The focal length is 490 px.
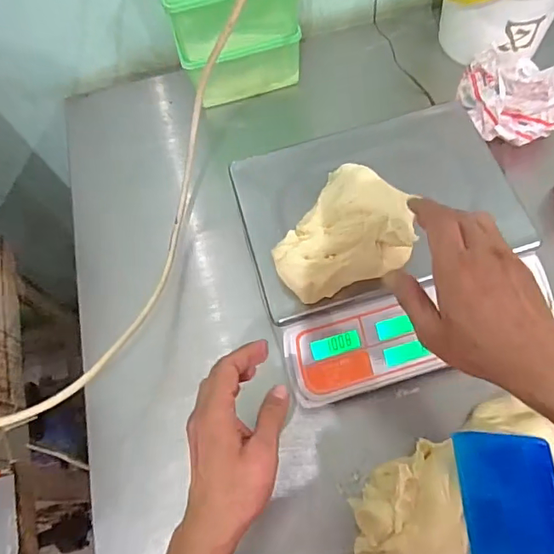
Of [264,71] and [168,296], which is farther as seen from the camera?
[264,71]

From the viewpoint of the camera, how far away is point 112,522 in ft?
2.003

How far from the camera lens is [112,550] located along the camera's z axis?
23.53 inches

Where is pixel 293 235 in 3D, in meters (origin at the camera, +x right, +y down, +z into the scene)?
(0.018, -0.047, 0.544)

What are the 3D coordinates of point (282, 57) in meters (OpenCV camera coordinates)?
(0.010, -0.365, 0.802)

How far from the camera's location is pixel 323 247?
514 millimetres

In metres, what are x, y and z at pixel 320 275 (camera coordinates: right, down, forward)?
(0.047, -0.002, 0.526)

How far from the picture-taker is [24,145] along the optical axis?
97.4 centimetres

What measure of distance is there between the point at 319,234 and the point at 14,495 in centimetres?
53.0

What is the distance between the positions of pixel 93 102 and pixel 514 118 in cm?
69.3

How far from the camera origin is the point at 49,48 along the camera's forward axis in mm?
815

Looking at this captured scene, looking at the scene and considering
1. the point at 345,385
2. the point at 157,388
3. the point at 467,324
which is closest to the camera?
the point at 467,324

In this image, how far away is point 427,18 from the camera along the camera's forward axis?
0.863 m

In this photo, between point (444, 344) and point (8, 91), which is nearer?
point (444, 344)

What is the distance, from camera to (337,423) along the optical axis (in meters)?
0.610

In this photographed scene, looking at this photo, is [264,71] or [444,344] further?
[264,71]

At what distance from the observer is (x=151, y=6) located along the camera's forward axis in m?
0.772

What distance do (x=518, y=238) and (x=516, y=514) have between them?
29.1cm

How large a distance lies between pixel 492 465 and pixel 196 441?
306mm

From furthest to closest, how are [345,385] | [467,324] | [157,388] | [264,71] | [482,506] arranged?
[264,71] > [157,388] > [345,385] > [482,506] > [467,324]

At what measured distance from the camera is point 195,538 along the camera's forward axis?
1.242 feet

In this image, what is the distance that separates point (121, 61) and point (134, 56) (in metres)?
0.026

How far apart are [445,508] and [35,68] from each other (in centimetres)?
89.4
